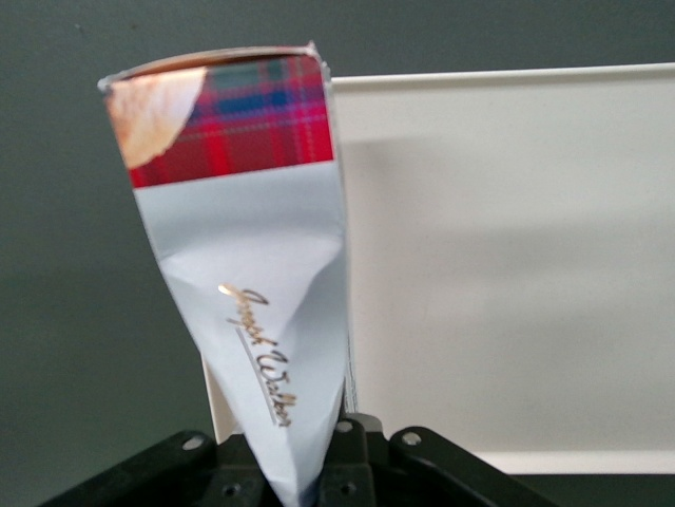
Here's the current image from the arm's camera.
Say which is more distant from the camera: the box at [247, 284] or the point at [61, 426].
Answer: point at [61, 426]
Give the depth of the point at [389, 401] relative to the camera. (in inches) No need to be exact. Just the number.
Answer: 11
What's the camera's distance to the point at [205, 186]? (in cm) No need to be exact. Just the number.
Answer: 7
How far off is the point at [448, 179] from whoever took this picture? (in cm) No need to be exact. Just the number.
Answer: 24
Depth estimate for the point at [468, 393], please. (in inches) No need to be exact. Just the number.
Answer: 11
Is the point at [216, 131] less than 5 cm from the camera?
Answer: No.
